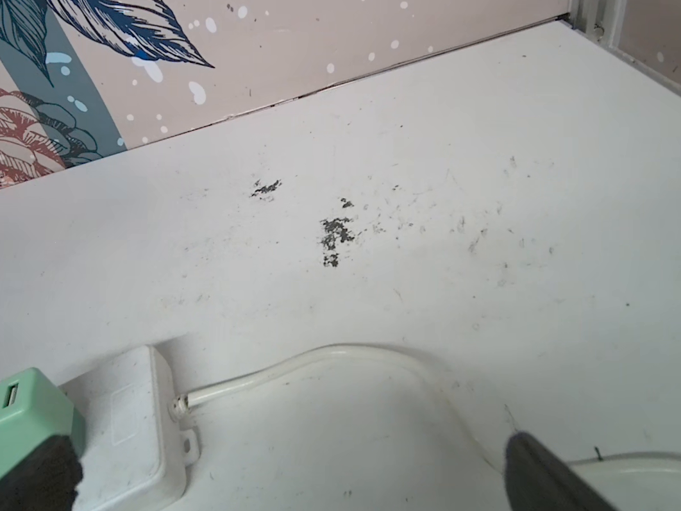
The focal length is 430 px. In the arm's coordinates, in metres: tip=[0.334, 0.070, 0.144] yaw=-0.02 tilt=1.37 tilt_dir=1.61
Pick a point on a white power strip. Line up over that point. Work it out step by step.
White power strip: at (139, 452)
Where the gripper would land: below the picture
Error right in the picture ≈ -0.103 m
Error up in the picture ≈ 0.055 m
Picture right, in the arm's axes = (cos(yaw), sin(yaw)) = (cos(-0.02), sin(-0.02)) = (1.000, -0.020)
Picture up, in the arm's axes = (-sin(yaw), cos(yaw)) = (0.020, 1.000)
Move = error right × picture right + error up × picture up = -0.103 × (1.000, -0.020) + 0.055 × (0.020, 1.000) = (-0.102, 0.057) m
New position = tip + move = (0.334, 0.070) + (-0.102, 0.057) = (0.232, 0.127) m
Length of the move = √((-0.102)² + 0.057²) = 0.117 m
Already lined up (within 0.02 m)? 0.117 ≥ 0.02, so no
